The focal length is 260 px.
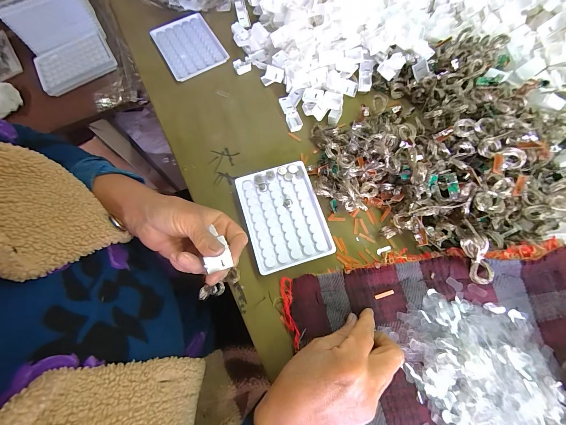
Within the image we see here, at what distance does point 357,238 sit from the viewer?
1.073ft

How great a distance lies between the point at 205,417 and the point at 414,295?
316 millimetres

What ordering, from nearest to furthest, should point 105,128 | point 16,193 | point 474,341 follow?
1. point 16,193
2. point 474,341
3. point 105,128

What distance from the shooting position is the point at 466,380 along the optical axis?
0.253 meters

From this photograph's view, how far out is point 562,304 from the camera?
0.260 m

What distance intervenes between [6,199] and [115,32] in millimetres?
458

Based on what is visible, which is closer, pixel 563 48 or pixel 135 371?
pixel 135 371

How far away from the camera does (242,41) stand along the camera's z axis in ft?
1.354

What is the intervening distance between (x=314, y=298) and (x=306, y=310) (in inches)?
0.65

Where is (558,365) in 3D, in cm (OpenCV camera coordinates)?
(26.9, 14.9, 25.3)

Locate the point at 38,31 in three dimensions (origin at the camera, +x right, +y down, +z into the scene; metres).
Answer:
(-0.424, -0.313, 0.449)

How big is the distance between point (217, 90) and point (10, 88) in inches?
14.83

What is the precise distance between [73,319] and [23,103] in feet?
1.599

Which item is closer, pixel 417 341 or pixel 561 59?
pixel 417 341

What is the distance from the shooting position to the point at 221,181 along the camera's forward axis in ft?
1.179

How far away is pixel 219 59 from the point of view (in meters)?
0.420

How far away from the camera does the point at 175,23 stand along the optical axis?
44.6 cm

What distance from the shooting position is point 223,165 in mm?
366

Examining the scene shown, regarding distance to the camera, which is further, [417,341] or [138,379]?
[417,341]

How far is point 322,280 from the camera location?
29.7cm

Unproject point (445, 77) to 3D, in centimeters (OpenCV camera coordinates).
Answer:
(22.0, -18.3, 35.2)

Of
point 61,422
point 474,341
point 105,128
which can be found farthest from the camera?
point 105,128

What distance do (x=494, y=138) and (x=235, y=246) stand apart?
0.295 metres
